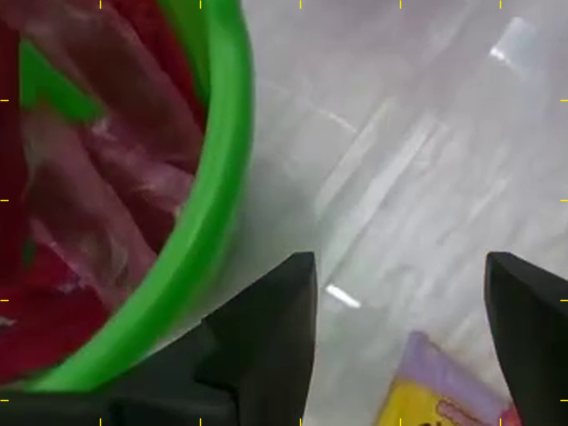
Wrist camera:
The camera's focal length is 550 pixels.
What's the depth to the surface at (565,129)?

About 247 millimeters.

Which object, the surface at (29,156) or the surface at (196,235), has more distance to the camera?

The surface at (29,156).

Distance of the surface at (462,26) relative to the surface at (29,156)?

About 211 millimeters.

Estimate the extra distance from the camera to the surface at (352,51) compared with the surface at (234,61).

About 142 millimeters.

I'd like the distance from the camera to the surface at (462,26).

About 266 millimeters.

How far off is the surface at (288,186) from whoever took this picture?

About 258 millimeters.

